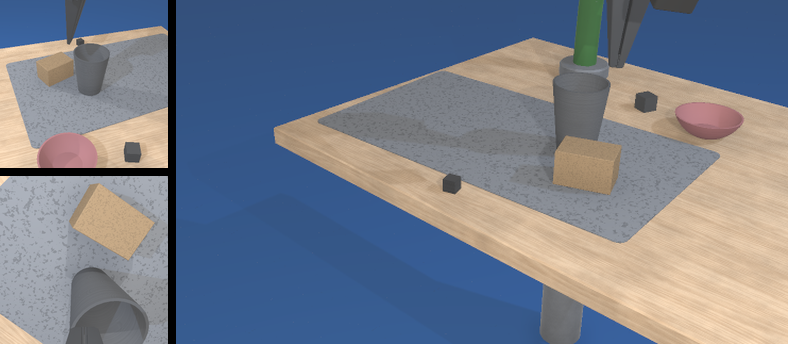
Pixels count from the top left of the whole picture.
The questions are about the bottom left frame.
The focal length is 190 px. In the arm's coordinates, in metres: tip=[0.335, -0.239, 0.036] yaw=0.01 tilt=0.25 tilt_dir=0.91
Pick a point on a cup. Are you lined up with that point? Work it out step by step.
Cup: at (107, 315)
Where the gripper would land: (68, 261)
Error right in the picture ~ 0.045 m
Error up in the picture ~ -0.064 m
Picture right, in the arm's axes = (cos(yaw), sin(yaw)) = (cos(0.01), sin(0.01)) = (1.000, 0.010)
Picture up, in the arm's axes = (-sin(yaw), cos(yaw)) = (-0.010, 1.000)
Move = error right * picture right + error up * picture up = 0.045 * (1.000, 0.010) + (-0.064) * (-0.010, 1.000) = (0.046, -0.064) m
New position = tip + move = (0.335, -0.239) + (0.046, -0.064) = (0.381, -0.303) m
Distance to move = sqrt(0.046**2 + (-0.064)**2) = 0.079 m
Lined up (within 0.02 m)? 0.079 >= 0.02, so no
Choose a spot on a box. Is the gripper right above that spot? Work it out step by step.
Box: at (110, 221)
Where the gripper would land: (68, 261)
Error right in the picture ~ 0.042 m
Error up in the picture ~ 0.060 m
Picture right, in the arm's axes = (cos(yaw), sin(yaw)) = (cos(0.01), sin(0.01)) = (1.000, 0.010)
Picture up, in the arm's axes = (-sin(yaw), cos(yaw)) = (-0.010, 1.000)
Move = error right * picture right + error up * picture up = 0.042 * (1.000, 0.010) + 0.060 * (-0.010, 1.000) = (0.041, 0.060) m
New position = tip + move = (0.335, -0.239) + (0.041, 0.060) = (0.376, -0.179) m
Distance to move = sqrt(0.041**2 + 0.060**2) = 0.073 m
Lined up (within 0.02 m)? 0.073 >= 0.02, so no
